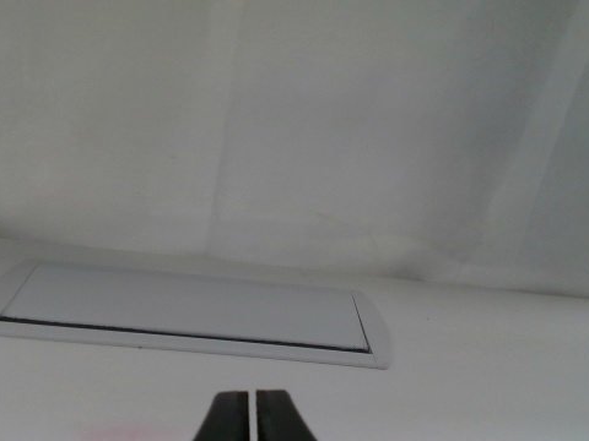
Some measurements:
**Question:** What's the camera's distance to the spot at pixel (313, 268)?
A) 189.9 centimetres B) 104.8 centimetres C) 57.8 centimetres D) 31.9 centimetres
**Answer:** C) 57.8 centimetres

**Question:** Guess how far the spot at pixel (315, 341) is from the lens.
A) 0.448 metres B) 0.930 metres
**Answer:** A) 0.448 metres

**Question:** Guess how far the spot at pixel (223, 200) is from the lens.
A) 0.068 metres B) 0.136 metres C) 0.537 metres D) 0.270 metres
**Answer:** C) 0.537 metres

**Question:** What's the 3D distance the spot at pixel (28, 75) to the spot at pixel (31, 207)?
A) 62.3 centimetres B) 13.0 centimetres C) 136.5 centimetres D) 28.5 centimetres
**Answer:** B) 13.0 centimetres

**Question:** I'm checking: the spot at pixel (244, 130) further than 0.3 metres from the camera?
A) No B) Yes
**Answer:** B) Yes

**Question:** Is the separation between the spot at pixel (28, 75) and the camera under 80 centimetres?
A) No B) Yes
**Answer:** B) Yes

